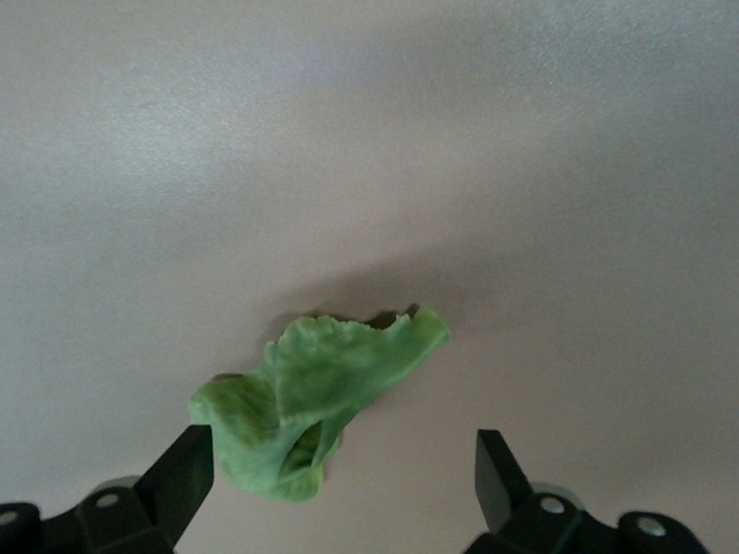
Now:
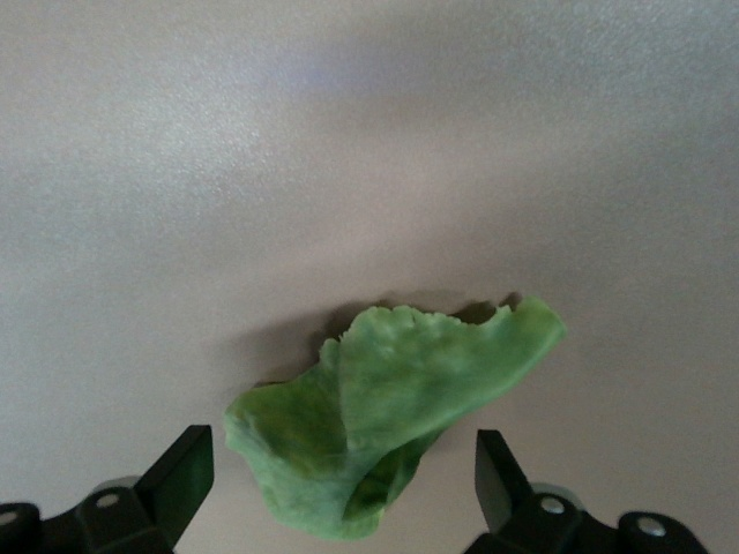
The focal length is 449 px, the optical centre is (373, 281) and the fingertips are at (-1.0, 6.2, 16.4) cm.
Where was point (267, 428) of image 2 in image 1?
[222, 412]
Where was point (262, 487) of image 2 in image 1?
[221, 460]
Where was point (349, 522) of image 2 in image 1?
[286, 483]
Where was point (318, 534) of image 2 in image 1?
[261, 494]
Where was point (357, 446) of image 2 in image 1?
[287, 423]
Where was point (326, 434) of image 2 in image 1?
[266, 415]
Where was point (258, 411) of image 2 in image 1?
[216, 399]
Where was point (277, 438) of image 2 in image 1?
[230, 419]
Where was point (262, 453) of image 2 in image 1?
[218, 432]
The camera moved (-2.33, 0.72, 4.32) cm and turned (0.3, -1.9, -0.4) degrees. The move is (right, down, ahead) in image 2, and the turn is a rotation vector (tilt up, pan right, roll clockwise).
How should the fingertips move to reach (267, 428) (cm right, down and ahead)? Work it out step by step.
Same point in image 1: (222, 412)
Lens distortion: small
Corrected for the turn = (222, 412) rotated by (-0.3, 1.9, 0.4) degrees = (237, 412)
Shift in x = 237 − 267 = -30 px
Pixels from centre = 237 − 373 = -136 px
Depth = (focal length × move right − pixels from centre × move ahead) ÷ shift = (449 × (-2.33) − (-136) × 4.32) ÷ (-30) = (-1046.17 − (-587.52)) ÷ (-30) = -458.65 ÷ (-30) = 15.3 cm
Right of the camera = (x − centre x) × depth ÷ focal length = (267 − 373) × 15.3 ÷ 449 = -3.6 cm
Down from the camera = (y − centre y) × depth ÷ focal length = (428 − 281) × 15.3 ÷ 449 = 5.0 cm
From the fingertips = (right, down, depth) − fingertips = (-3.6, 5.0, 15.3) − (-1.0, 6.2, 16.4) = (-2.6, -1.2, -1.1) cm
If I closed now, would that point be between the fingertips? maybe
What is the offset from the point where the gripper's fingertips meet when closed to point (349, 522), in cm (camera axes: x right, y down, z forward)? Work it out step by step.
Same point in image 1: (286, 483)
Lens distortion: small
Corrected for the turn = (286, 483) rotated by (-0.3, 1.9, 0.4) degrees = (300, 484)
Shift in x = 300 − 349 = -49 px
Pixels from centre = 300 − 373 = -73 px
Depth = (focal length × move right − pixels from centre × move ahead) ÷ shift = (449 × (-2.33) − (-73) × 4.32) ÷ (-49) = (-1046.17 − (-315.36)) ÷ (-49) = -730.81 ÷ (-49) = 14.9 cm
Right of the camera = (x − centre x) × depth ÷ focal length = (349 − 373) × 14.9 ÷ 449 = -0.8 cm
Down from the camera = (y − centre y) × depth ÷ focal length = (522 − 281) × 14.9 ÷ 449 = 8.0 cm
From the fingertips = (right, down, depth) − fingertips = (-0.8, 8.0, 14.9) − (-1.0, 6.2, 16.4) = (0.2, 1.8, -1.5) cm
If I closed now, would that point be between the fingertips? maybe
